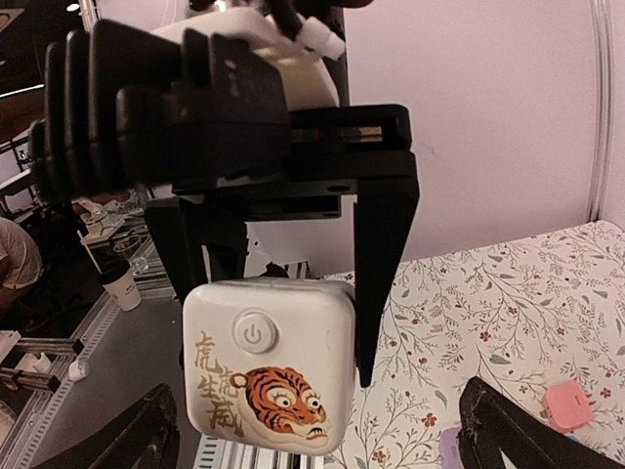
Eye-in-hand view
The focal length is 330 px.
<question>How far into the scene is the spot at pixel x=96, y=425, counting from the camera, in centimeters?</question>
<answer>40.8 cm.</answer>
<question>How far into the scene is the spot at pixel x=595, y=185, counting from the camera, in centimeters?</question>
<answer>59.6 cm.</answer>
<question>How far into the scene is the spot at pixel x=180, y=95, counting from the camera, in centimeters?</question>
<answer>3.7 cm.</answer>
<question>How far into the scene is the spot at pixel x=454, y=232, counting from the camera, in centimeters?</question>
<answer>68.0 cm.</answer>
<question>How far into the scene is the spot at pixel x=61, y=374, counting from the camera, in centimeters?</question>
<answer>52.3 cm.</answer>
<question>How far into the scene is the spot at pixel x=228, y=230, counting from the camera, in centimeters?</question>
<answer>15.2 cm.</answer>
